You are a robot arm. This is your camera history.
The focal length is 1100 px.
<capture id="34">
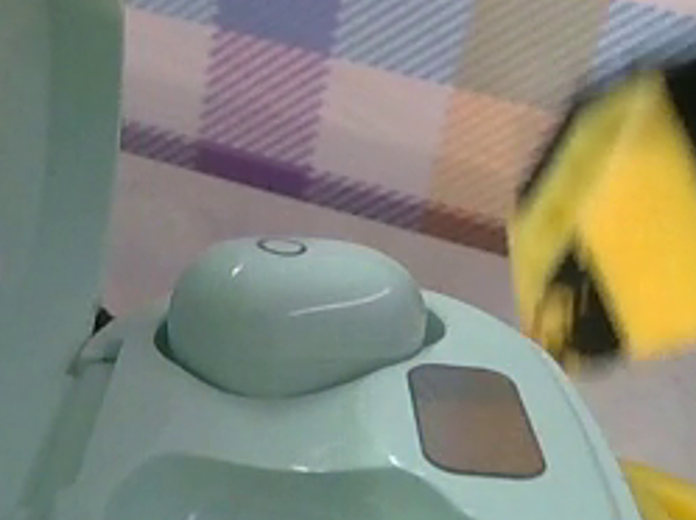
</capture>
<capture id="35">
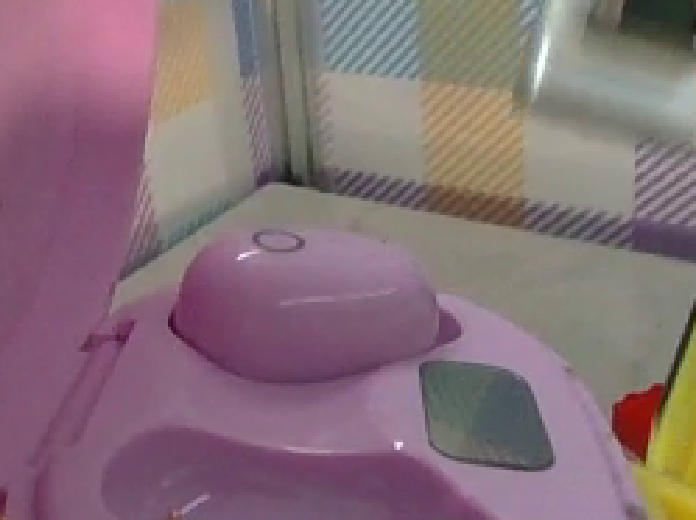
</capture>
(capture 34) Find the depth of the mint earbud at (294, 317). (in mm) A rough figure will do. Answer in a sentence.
The image puts the mint earbud at (294, 317) at a depth of 80mm.
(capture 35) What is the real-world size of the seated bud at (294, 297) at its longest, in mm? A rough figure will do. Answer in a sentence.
The longest side of the seated bud at (294, 297) is approximately 21mm.
